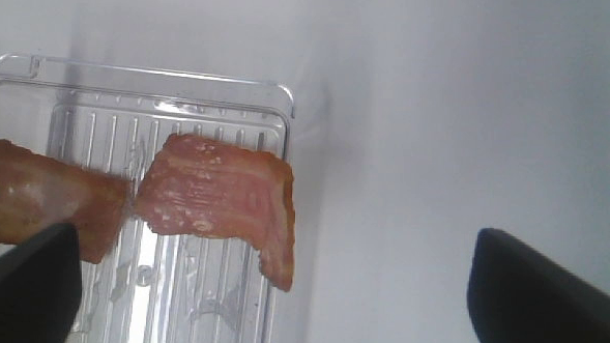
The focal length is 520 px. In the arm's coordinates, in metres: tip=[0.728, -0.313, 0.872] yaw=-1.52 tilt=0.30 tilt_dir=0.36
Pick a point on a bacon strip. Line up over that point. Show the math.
Bacon strip: at (7, 192)
Spot straight below the gripper: (290, 210)
Error right in the picture ≈ -0.126 m
Error up in the picture ≈ -0.006 m, after correcting for the viewing angle (in raw pixels, the point is above the landing spot)
Picture right, in the arm's axes = (cos(yaw), sin(yaw)) = (cos(-1.52), sin(-1.52)) = (0.051, -0.999)
Picture up, in the arm's axes = (-sin(yaw), cos(yaw)) = (0.999, 0.051)
Move = error right × picture right + error up × picture up = -0.126 × (0.051, -0.999) + (-0.006) × (0.999, 0.051) = (-0.012, 0.126) m
Goal = tip + move = (0.728, -0.313) + (-0.012, 0.126) = (0.716, -0.187) m
Distance to move = √((-0.012)² + 0.126²) = 0.127 m
Lined up already (within 0.02 m)? 0.127 ≥ 0.02, so no
